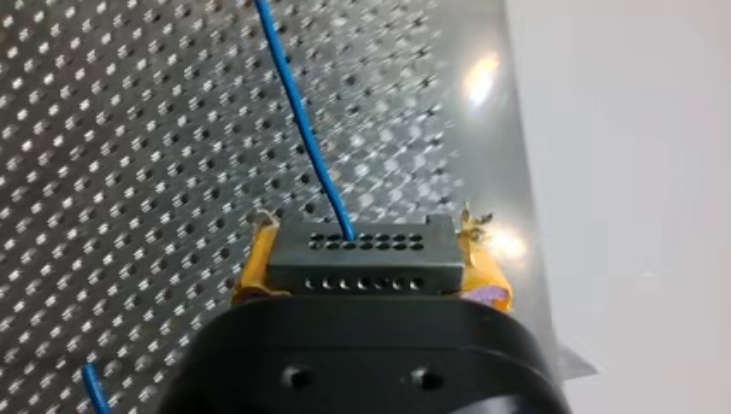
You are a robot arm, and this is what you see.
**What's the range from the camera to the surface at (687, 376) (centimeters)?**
It's roughly 38 cm from the lens.

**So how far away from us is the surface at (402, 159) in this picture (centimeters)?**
About 35 cm from the camera.

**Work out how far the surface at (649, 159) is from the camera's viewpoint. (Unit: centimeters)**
The depth is 37 cm.

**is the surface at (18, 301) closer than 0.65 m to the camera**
Yes

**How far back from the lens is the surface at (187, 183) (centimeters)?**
The camera is 34 cm from the surface at (187, 183).

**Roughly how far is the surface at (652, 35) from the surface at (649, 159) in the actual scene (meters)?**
It's about 0.09 m.

